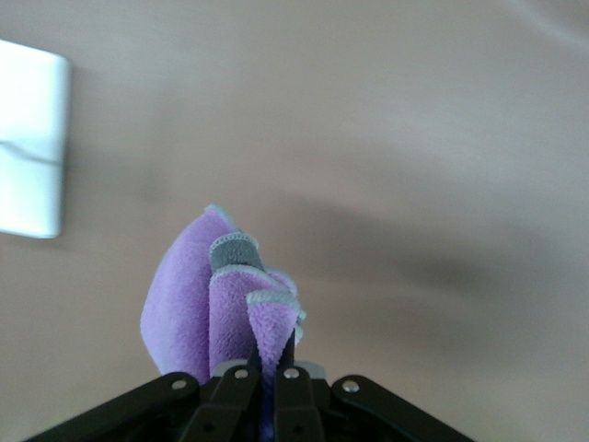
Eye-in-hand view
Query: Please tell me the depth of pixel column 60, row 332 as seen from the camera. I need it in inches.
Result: Estimated at 21.5in.
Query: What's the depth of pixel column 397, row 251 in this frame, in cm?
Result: Roughly 56.0cm.
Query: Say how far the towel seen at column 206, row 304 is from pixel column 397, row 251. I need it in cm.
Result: Around 42.9cm.
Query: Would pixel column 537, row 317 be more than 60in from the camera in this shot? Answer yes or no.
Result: No
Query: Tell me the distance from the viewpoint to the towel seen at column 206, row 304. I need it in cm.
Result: It's about 18.2cm away.
